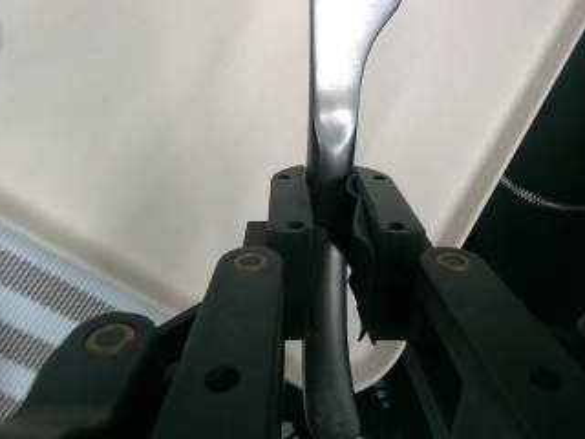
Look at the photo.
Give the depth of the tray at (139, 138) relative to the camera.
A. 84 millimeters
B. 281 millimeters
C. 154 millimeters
C.
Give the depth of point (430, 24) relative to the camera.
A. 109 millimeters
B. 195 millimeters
B.
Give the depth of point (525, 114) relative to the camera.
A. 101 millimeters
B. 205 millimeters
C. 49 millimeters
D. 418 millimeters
B.
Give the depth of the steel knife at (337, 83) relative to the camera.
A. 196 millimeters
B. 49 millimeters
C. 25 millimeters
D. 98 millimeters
D.
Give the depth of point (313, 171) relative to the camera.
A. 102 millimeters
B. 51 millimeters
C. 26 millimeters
A.
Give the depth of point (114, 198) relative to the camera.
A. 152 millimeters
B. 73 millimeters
A.
